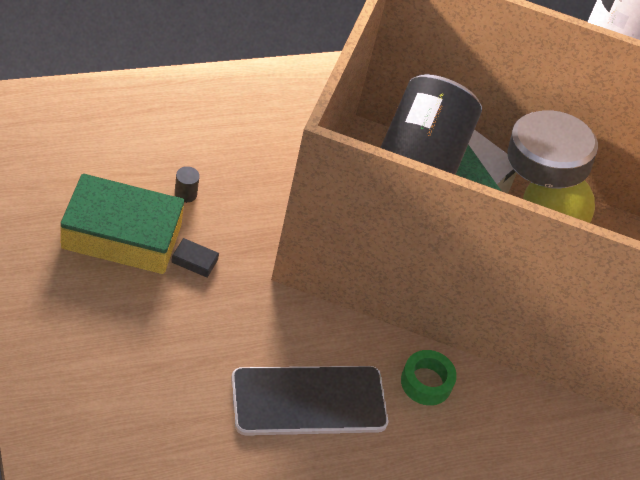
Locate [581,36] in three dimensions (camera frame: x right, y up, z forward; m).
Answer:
(0.253, 0.197, 1.185)

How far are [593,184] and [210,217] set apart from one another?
0.416 meters

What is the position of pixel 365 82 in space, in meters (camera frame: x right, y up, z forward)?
(0.049, 0.170, 1.320)

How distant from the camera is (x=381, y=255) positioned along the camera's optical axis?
112.5 cm

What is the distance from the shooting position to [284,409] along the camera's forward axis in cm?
111.1

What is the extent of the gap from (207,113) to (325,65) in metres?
0.162

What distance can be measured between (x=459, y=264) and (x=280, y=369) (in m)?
0.193

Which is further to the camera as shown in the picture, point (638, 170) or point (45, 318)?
point (638, 170)

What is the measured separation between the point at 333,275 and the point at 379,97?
9.93 inches

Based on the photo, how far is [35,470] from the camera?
3.431ft

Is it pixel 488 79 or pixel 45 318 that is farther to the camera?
pixel 488 79

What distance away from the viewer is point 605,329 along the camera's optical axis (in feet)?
3.610

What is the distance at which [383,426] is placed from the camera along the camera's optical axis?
3.665 ft

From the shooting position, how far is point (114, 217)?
1.174 m

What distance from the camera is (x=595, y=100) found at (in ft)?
4.058

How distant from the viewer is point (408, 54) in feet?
4.172

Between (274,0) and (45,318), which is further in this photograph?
(274,0)
